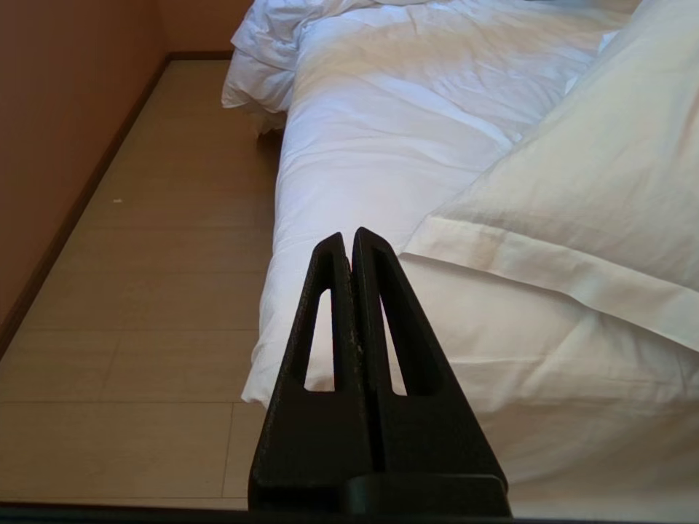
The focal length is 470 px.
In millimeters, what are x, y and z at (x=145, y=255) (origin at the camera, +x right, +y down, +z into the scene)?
(-611, -19, 1354)

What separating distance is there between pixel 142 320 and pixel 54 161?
59.4 cm

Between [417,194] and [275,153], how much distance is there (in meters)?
1.278

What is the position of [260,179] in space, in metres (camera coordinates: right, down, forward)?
(-0.321, -0.292, 1.645)

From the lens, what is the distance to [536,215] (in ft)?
1.434

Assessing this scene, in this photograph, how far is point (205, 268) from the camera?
1.327m

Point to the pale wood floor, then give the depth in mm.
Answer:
(160, 239), 1408 mm

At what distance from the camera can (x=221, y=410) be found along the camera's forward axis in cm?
102.5

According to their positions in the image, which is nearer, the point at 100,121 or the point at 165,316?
the point at 165,316

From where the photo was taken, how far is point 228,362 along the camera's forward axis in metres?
1.116

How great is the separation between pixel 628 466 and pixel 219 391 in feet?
2.648

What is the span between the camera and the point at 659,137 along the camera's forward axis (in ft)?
1.346

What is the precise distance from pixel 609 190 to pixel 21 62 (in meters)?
1.428

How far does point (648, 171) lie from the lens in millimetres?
404

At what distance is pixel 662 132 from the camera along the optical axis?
1.348 ft

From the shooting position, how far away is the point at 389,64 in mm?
893

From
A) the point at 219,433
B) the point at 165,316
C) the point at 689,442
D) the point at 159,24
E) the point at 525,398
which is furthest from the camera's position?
the point at 159,24

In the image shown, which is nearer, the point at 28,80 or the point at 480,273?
the point at 480,273
